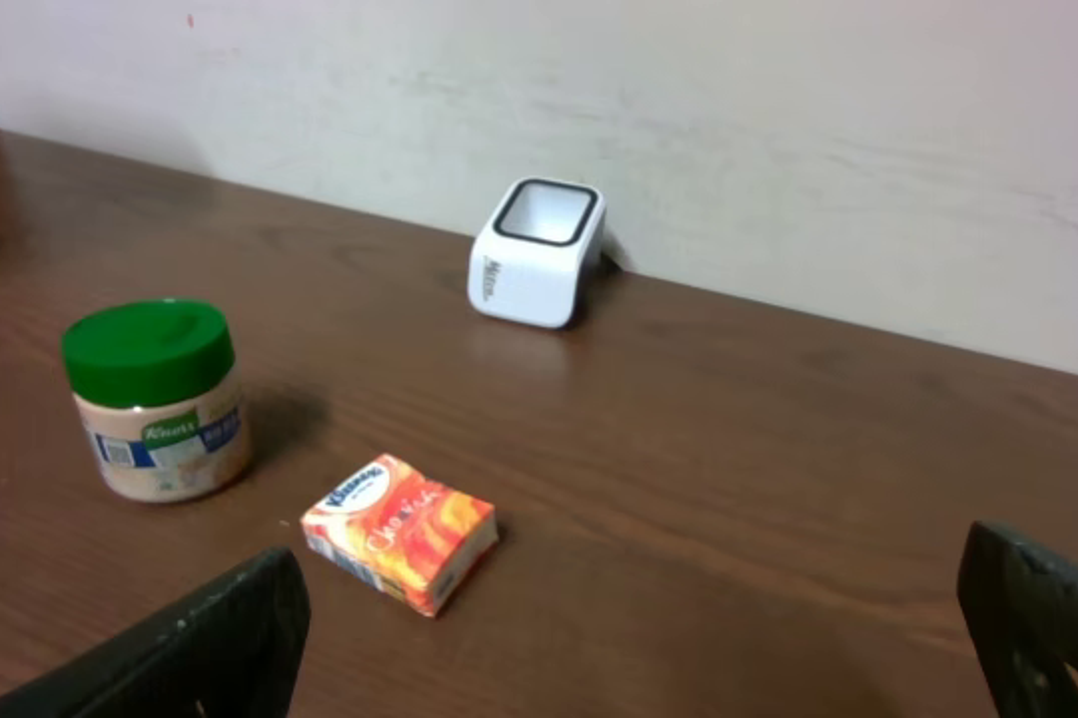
Query: A person stands in front of the camera, facing it. Which of their hands, left or right, is nearer to the green round lid at (148, 350)?
Result: Right.
Query: If you index the photo as a matrix with rows counted from the top, does the orange packet at (396, 527) sit in a later row than the green round lid at (148, 350)?
Result: Yes.
Query: So that the arms' paths don't cross, which object should the right-hand arm in the image handle, the green round lid at (148, 350) or the orange packet at (396, 527)?
Result: The orange packet.
Query: If a waterline drawn on the image rose steadily from its bottom edge, which of the green round lid at (148, 350) or the orange packet at (396, 527) would it reach first?
Result: The orange packet.
